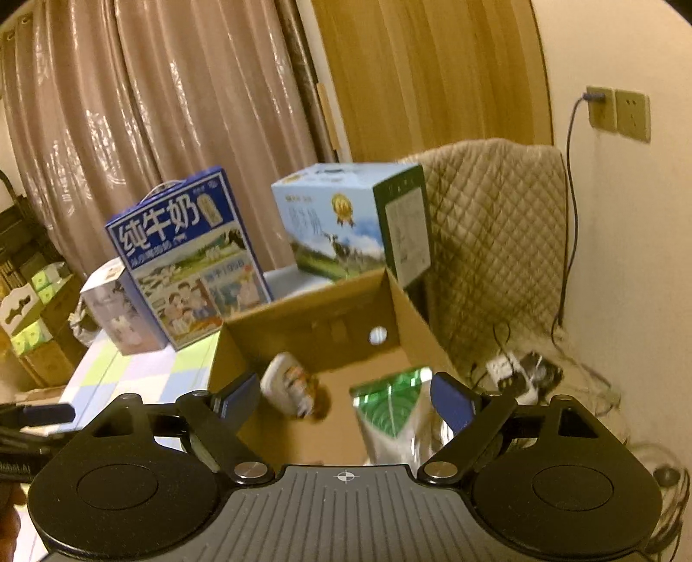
The range from the camera to point [554, 403] is 7.6 cm.
The range from the camera to point [358, 54] is 49.4 cm.
The range from the camera to point [305, 301] is 37.8 cm.
The range from the camera to point [119, 344] is 57.2 cm.
The range from the camera to point [138, 116] is 111.6 cm.
